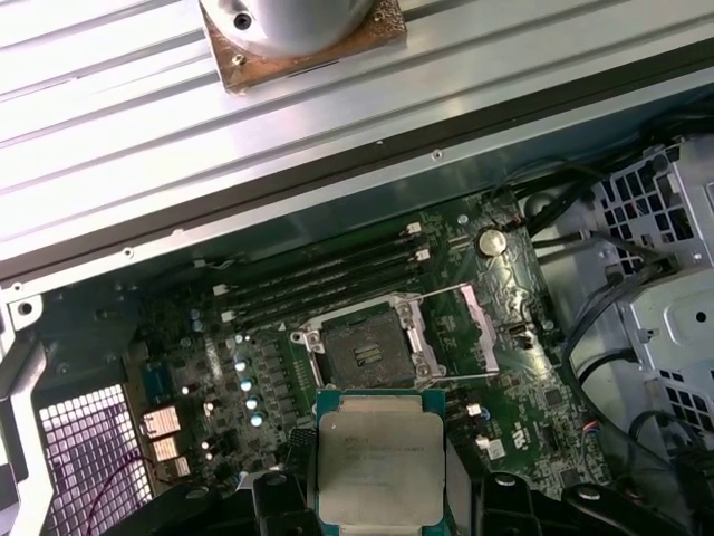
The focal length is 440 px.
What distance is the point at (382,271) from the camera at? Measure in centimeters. 33.1 centimeters
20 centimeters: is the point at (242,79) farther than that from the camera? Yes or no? yes
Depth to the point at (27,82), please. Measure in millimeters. 367 millimeters
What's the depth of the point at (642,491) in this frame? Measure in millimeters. 323 millimeters
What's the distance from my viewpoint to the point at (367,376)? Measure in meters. 0.325 meters
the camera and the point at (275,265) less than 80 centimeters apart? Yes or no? yes
